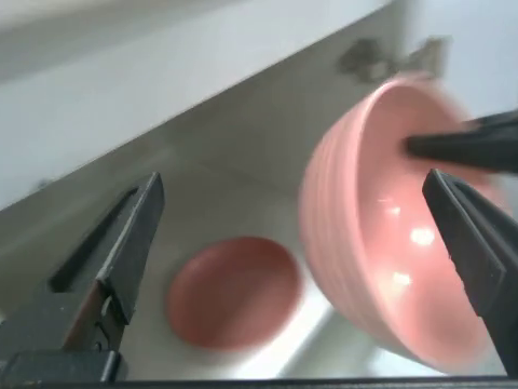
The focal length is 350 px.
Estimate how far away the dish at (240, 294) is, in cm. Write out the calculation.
Physical size ≈ 17.1 cm
Edge pixels: (167, 294), (300, 294)
Size in pixels = 300 - 167 = 133 px
Distance = focal length · physical size / size in pixels = 350 · 17.1 / 133 = 45.0 cm
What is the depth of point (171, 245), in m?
0.54
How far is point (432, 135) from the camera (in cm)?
19.7
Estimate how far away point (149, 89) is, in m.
0.16
